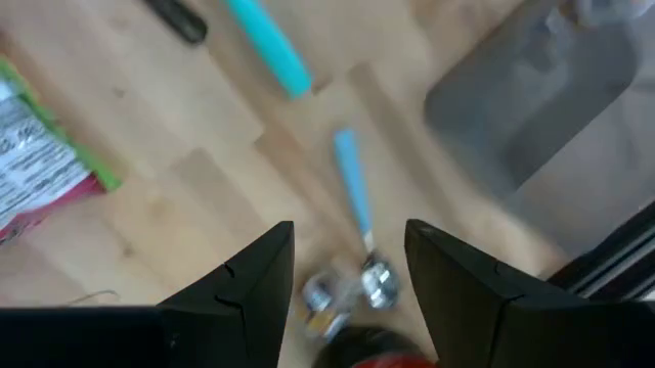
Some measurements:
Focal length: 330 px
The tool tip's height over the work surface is 15.2 centimeters.
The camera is 24.8 centimeters above the work surface.
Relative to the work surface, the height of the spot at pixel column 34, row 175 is 4.0 centimeters.
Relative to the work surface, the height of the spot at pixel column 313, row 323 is 3.3 centimeters.
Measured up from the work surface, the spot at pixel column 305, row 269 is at 0.0 centimeters.
